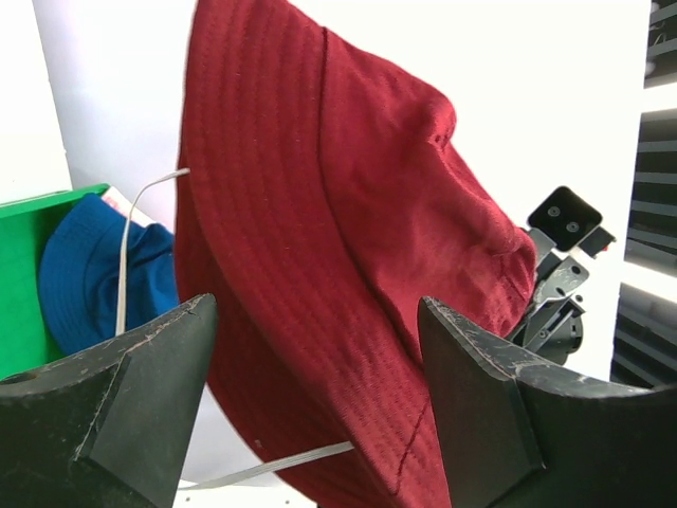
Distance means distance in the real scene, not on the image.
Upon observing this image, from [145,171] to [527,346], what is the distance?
0.64 meters

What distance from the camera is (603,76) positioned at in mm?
707

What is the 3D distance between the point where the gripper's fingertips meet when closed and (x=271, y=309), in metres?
0.02

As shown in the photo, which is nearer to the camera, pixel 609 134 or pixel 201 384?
pixel 201 384

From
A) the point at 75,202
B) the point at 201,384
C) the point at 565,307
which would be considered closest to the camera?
the point at 201,384

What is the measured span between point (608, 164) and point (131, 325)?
2.739 feet

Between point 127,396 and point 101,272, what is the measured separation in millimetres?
548

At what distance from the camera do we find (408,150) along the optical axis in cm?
18.3

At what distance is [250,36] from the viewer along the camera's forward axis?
0.17 metres

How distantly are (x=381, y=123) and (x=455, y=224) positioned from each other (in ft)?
0.19

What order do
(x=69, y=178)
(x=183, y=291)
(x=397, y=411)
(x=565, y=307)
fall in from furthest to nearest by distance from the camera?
(x=69, y=178)
(x=565, y=307)
(x=183, y=291)
(x=397, y=411)

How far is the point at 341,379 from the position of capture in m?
0.15

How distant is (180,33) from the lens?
64.7 cm

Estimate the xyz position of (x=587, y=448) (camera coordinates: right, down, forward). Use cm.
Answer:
(3.4, 2.5, 5.4)

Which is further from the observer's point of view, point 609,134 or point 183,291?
point 609,134

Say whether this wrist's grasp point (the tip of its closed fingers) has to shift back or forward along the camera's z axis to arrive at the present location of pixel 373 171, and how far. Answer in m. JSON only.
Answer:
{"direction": "forward", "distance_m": 0.031}

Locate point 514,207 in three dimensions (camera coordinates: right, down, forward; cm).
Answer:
(33.2, -9.0, 74.6)

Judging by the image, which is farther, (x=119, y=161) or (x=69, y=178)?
(x=119, y=161)

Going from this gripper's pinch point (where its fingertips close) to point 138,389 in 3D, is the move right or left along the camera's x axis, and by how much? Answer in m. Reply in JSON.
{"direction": "left", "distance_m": 0.038}

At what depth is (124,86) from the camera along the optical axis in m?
0.66

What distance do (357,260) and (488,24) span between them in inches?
26.87

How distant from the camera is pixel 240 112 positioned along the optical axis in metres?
0.17

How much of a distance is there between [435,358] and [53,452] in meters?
0.10

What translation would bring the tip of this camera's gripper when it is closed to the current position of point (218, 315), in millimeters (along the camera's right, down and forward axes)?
(-39, 6, 17)

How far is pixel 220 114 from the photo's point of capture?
0.16 meters

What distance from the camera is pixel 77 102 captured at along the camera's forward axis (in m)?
0.66

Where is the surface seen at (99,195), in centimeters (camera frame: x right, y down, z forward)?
(-33.3, -9.1, 59.6)
